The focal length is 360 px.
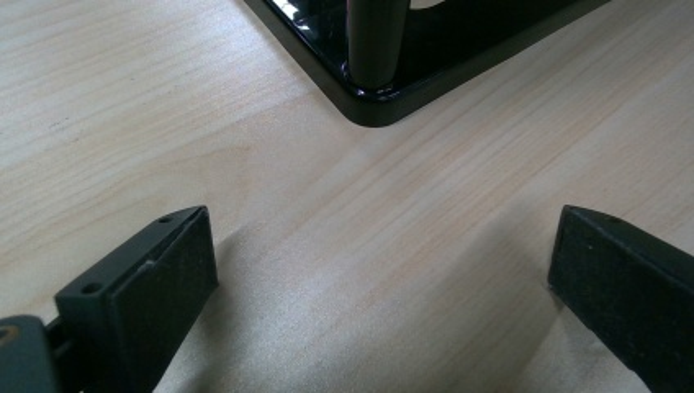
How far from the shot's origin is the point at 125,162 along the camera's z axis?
11.4cm

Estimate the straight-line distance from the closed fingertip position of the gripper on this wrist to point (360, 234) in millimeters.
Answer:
12

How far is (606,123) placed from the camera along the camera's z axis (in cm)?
12.3

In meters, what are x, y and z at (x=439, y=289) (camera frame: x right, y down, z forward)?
(0.025, 0.025, 0.097)

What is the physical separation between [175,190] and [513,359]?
10.6 centimetres

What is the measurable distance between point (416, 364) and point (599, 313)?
0.042m

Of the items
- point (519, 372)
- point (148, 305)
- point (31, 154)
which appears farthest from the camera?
point (31, 154)

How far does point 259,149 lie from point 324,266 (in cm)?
4.5

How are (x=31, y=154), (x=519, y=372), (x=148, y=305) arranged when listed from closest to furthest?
1. (x=148, y=305)
2. (x=519, y=372)
3. (x=31, y=154)

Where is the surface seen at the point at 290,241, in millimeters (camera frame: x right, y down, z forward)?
(-16, 13, 103)

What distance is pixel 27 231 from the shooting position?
10.3 cm

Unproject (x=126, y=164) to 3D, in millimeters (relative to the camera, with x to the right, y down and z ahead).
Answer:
(-71, -10, 113)

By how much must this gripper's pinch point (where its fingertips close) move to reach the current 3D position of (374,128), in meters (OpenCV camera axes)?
(-0.001, -0.030, 0.007)

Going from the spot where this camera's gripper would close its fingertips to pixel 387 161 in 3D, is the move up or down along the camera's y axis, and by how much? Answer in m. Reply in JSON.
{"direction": "up", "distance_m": 0.019}

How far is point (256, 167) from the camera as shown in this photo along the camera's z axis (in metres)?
0.113

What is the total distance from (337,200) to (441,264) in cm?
3.5

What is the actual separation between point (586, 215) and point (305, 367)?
0.074m

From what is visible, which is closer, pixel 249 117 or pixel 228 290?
pixel 228 290

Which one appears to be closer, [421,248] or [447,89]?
[421,248]

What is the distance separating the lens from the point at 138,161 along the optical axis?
114 millimetres

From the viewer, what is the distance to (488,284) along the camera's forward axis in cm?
9.7

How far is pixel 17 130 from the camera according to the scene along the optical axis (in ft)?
0.389

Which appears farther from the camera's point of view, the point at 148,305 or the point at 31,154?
the point at 31,154

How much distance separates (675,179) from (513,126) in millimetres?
52

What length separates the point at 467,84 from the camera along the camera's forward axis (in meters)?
0.130

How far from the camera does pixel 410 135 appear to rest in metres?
0.119

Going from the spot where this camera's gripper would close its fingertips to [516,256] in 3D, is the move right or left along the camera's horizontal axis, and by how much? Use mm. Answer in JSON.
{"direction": "right", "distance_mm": 39}
